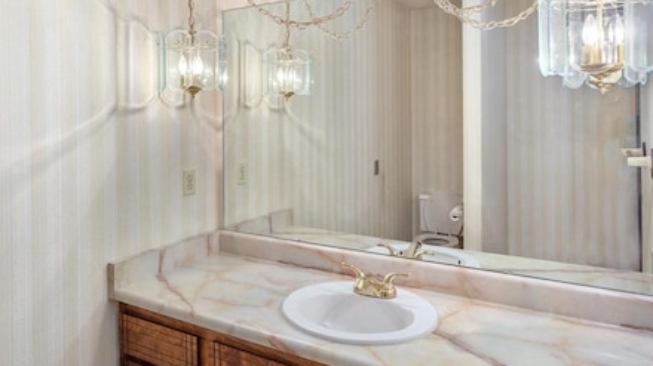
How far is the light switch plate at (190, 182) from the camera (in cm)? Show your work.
Edge pixels: (189, 168), (189, 196)
True size ≈ 11.7 cm
Size in the image = 196 − 168 = 28 px
Focal length ≈ 500 px
Distance from the camera = focal length × true size / size in the image = 500 × 11.7 / 28 = 208.9 cm
